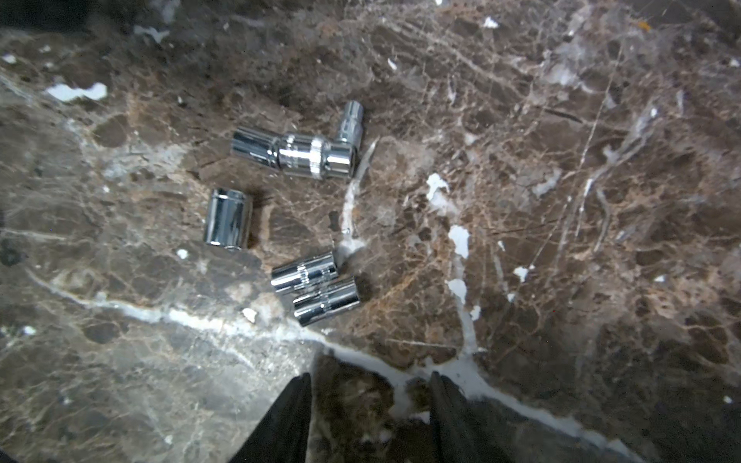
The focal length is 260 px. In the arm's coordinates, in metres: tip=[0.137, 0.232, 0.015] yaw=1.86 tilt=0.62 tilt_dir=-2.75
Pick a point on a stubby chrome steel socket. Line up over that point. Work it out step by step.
Stubby chrome steel socket: at (335, 298)
Where the gripper would land: (370, 376)
Offset right in the picture ≈ -0.013 m
Offset up in the picture ≈ 0.029 m
Picture right, in the arm's axes = (cos(yaw), sin(yaw)) = (cos(1.86), sin(1.86)) = (-0.285, 0.958)
Picture up, in the arm's axes = (-sin(yaw), cos(yaw)) = (-0.958, -0.285)
Move = offset right × picture right + offset up × picture up = -0.013 × (-0.285, 0.958) + 0.029 × (-0.958, -0.285) = (-0.024, -0.021) m
Target = tip + move = (0.137, 0.232) + (-0.024, -0.021) = (0.113, 0.211) m
Distance to move = √((-0.024)² + (-0.021)²) = 0.032 m
Already lined up (within 0.02 m)? 0.032 ≥ 0.02, so no
